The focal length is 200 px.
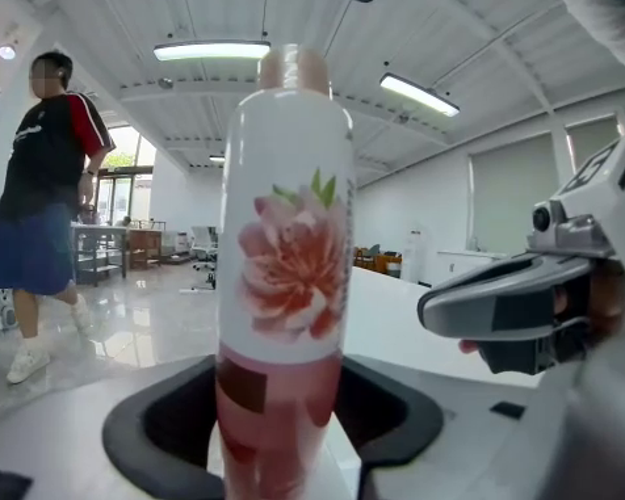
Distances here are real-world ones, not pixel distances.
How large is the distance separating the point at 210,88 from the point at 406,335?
11.937ft

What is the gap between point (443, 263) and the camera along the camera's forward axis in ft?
12.052

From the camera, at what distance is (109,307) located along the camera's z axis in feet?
4.375

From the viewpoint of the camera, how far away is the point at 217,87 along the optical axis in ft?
7.556

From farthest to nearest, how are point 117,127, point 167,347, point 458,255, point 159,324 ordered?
point 117,127, point 458,255, point 159,324, point 167,347

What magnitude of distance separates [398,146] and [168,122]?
5.226 m

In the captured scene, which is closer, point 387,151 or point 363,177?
point 387,151

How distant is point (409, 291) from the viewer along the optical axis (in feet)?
2.885

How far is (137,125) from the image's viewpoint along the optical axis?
8.567ft

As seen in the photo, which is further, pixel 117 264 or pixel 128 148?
pixel 128 148

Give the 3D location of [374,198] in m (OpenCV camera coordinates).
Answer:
(1.997, -1.623, 6.271)

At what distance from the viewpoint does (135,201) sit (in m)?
4.672

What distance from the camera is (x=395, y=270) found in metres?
4.860

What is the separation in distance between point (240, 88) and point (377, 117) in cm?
225.3

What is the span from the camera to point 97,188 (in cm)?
411.7

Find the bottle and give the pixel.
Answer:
[284,316]

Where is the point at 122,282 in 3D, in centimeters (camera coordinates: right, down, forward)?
(-277.8, 46.5, 211.3)

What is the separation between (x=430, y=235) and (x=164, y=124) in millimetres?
6435
